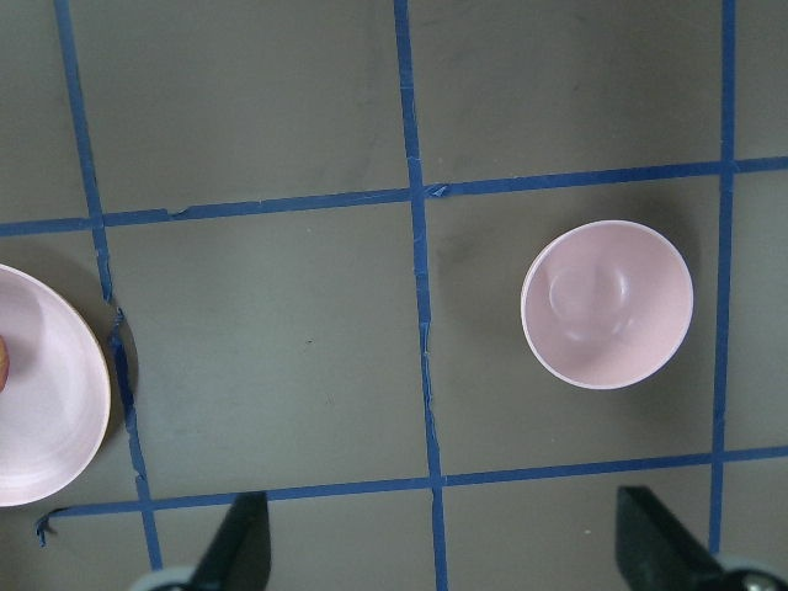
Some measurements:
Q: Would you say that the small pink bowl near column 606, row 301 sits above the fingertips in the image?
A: Yes.
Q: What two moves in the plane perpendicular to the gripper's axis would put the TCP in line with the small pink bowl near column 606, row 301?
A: It's 14.6 cm to the right and 2.6 cm up.
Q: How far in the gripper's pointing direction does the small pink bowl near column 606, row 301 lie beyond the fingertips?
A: Approximately 28.2 cm.
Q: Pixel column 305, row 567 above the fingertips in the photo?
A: No.
